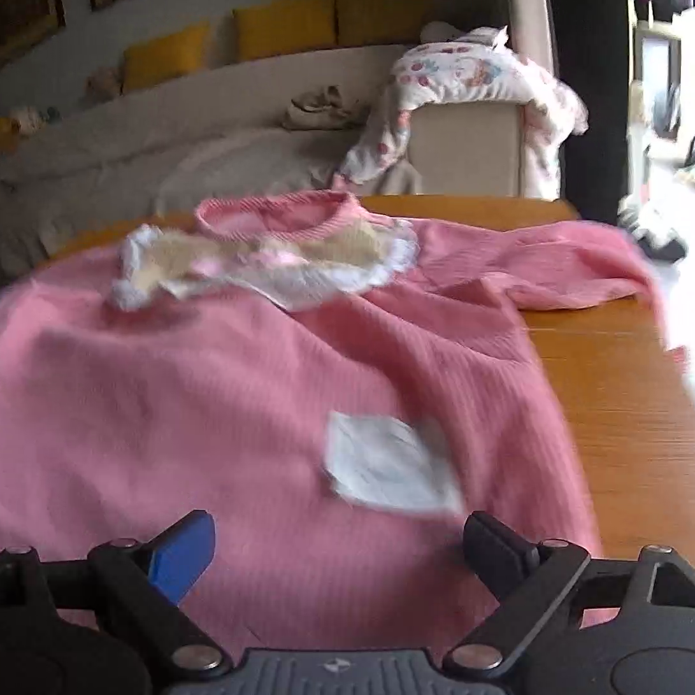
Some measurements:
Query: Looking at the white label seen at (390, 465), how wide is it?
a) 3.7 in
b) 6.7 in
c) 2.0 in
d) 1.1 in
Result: c
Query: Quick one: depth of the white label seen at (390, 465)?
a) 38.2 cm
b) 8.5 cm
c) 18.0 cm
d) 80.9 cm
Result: c
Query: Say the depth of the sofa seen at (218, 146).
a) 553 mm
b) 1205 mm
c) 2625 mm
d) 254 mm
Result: b
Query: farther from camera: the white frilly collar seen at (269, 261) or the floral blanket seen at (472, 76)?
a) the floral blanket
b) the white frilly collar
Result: a
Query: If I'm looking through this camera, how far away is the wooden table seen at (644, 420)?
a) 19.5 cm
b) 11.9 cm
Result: a
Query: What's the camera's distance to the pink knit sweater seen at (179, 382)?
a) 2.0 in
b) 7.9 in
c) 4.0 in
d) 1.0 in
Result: b
